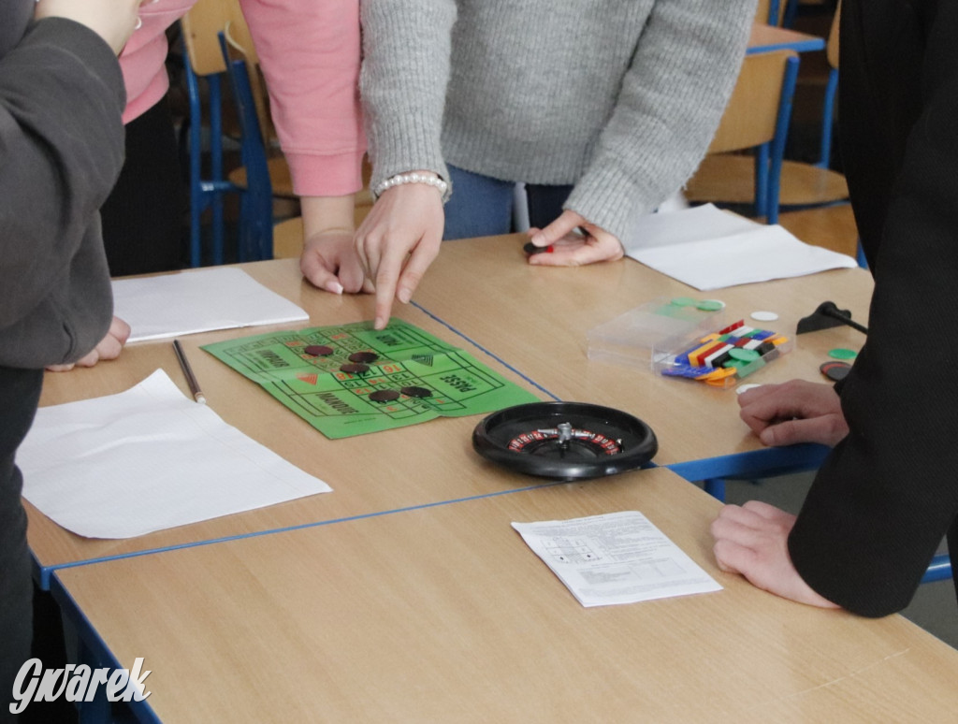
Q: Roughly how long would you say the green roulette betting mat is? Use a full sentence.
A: The span of the green roulette betting mat along its longest direction is 0.27 metres.
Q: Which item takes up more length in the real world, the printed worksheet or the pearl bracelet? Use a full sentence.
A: Taking the printed worksheet and the pearl bracelet at their real sizes, the bigger is the printed worksheet.
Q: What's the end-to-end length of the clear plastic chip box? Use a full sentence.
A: Measured along its longest side, the clear plastic chip box is about 0.17 metres.
